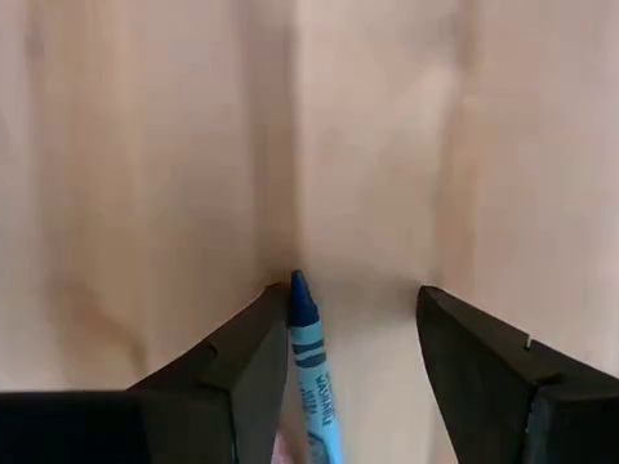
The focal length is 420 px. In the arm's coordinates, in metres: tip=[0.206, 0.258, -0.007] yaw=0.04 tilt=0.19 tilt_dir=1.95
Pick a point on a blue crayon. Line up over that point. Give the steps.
Blue crayon: at (306, 351)
Where the gripper would land: (360, 299)
Gap right in the image: about -0.013 m
Gap up in the image: about -0.011 m
Image right, in the arm's axes = (cos(yaw), sin(yaw)) = (cos(0.04), sin(0.04)) = (0.999, 0.040)
Image up, in the arm's axes = (-sin(yaw), cos(yaw)) = (-0.040, 0.999)
Move = gap right * image right + gap up * image up = -0.013 * (0.999, 0.040) + (-0.011) * (-0.040, 0.999) = (-0.013, -0.012) m
New position = tip + move = (0.206, 0.258) + (-0.013, -0.012) = (0.193, 0.246) m
Length of the move = sqrt((-0.013)^2 + (-0.012)^2) = 0.018 m
Lined up to begin with (within 0.02 m)? 0.018 < 0.02, so yes
